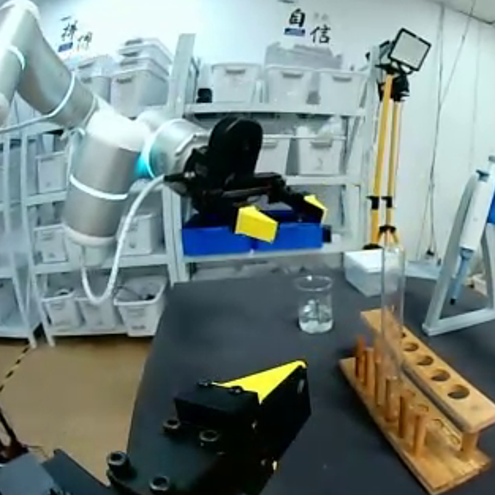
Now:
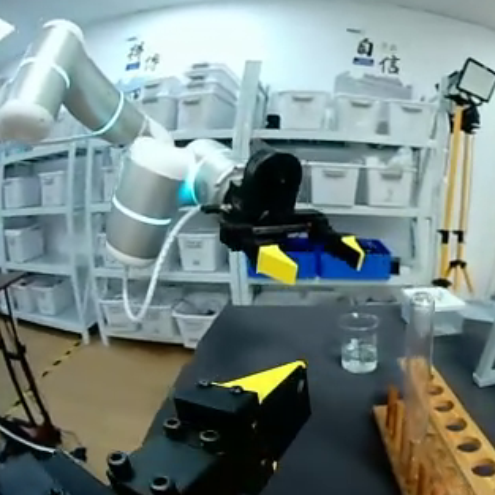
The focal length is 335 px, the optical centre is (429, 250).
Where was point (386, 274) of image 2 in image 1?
[319, 242]
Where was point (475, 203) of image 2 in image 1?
[403, 169]
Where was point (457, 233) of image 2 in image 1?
[386, 198]
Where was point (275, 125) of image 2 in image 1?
[207, 99]
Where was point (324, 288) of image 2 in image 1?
[259, 261]
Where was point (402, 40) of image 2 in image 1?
[334, 10]
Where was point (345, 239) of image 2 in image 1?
[307, 198]
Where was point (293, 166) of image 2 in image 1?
[255, 132]
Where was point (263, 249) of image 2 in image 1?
[241, 210]
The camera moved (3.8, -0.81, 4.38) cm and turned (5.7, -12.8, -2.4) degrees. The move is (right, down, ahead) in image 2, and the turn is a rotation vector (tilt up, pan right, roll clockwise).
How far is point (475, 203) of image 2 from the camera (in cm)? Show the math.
In image 1: (403, 169)
Lens distortion: small
With the camera's turn undone = (403, 169) rotated by (-5.7, 12.8, 2.4) degrees = (481, 204)
Shift in x = 481 − 475 = 6 px, too small to triangulate
Depth by eye ≈ 267.7 cm
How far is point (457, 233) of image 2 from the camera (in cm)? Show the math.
In image 1: (386, 198)
Lens distortion: small
With the camera's turn undone = (386, 198) rotated by (-5.7, 12.8, 2.4) degrees = (463, 232)
Shift in x = 463 − 457 = 6 px, too small to triangulate
Depth by eye ≈ 221.3 cm
